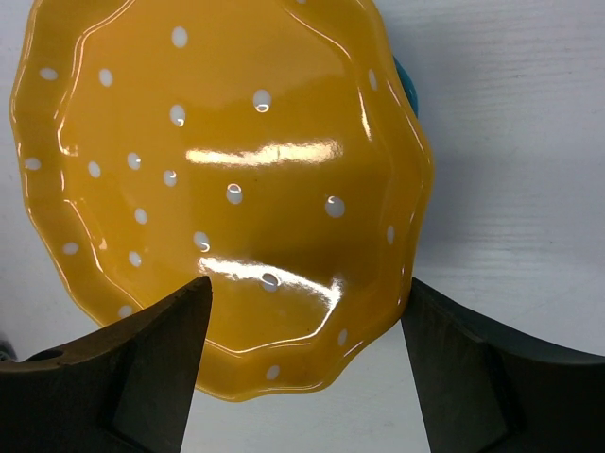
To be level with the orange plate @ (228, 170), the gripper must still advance 0.05 metres.
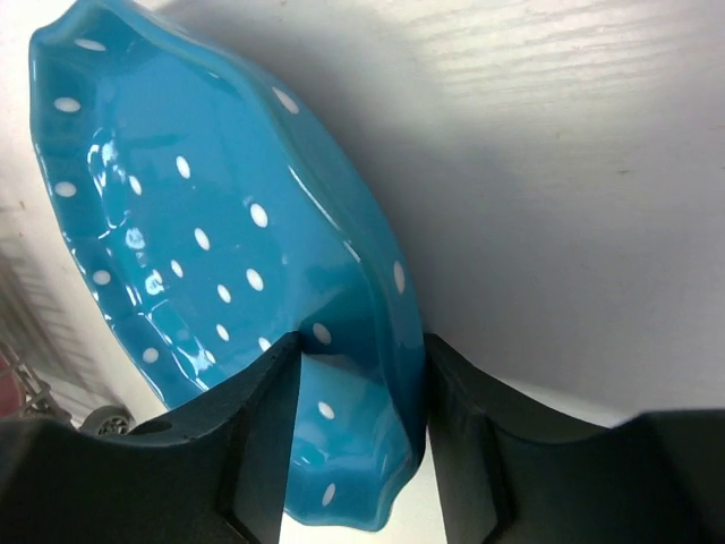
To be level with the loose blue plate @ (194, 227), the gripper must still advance 0.05 metres.
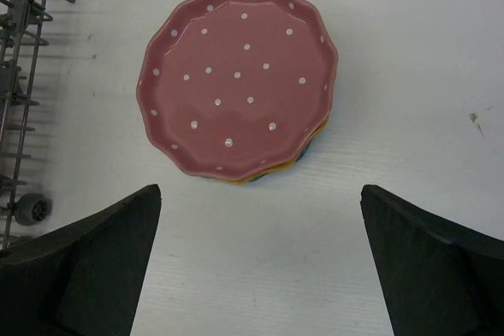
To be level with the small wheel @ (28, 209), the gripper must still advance 0.10 metres.
